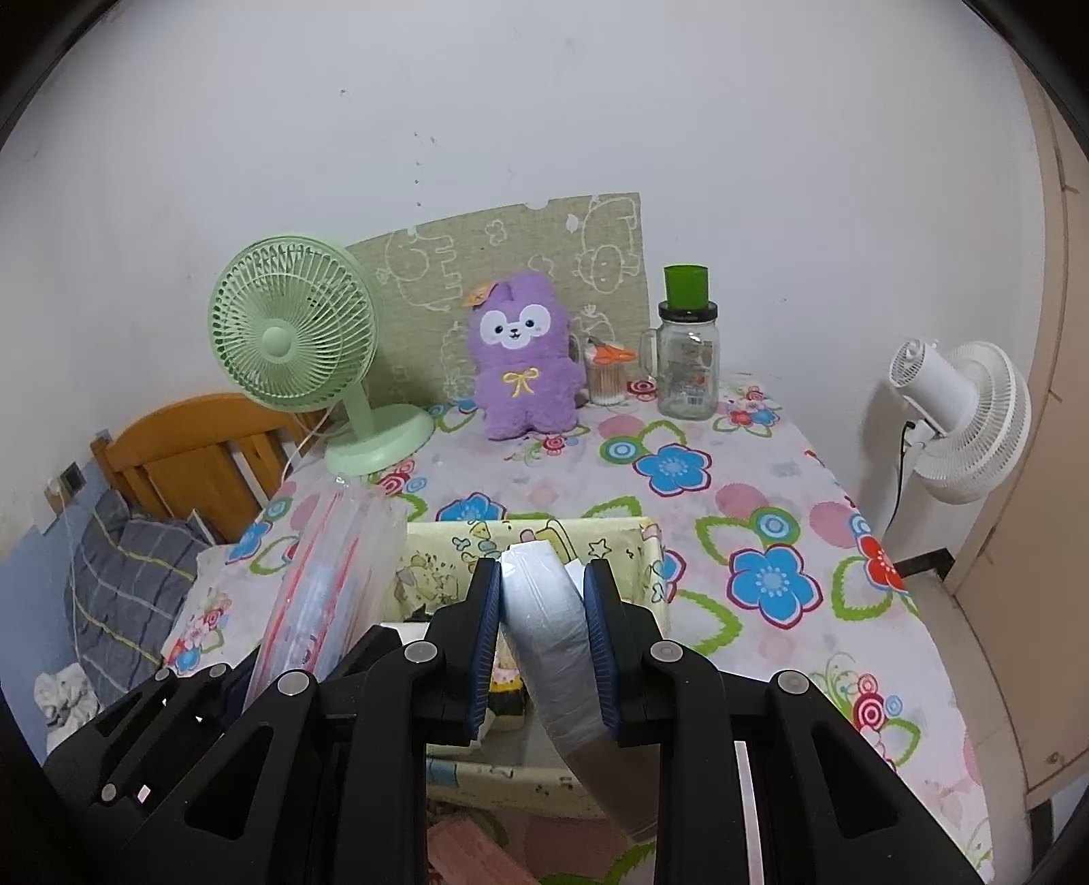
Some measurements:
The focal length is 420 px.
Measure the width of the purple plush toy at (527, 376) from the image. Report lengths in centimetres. 12.3 centimetres
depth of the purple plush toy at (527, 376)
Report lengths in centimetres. 50.9 centimetres
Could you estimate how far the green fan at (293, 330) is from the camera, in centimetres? 37.7 centimetres
